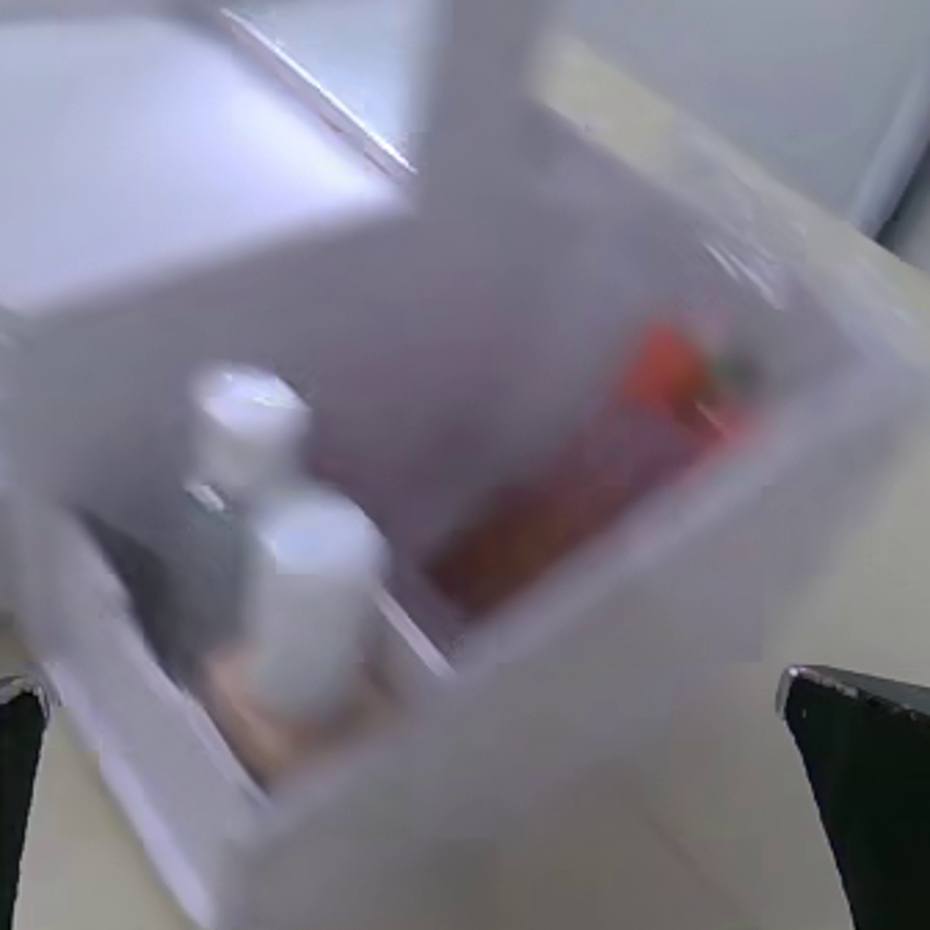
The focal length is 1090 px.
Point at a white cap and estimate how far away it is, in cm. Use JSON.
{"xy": [315, 569], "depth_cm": 20.1}
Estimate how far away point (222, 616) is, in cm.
26.6
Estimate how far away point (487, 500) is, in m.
0.344
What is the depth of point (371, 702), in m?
0.226
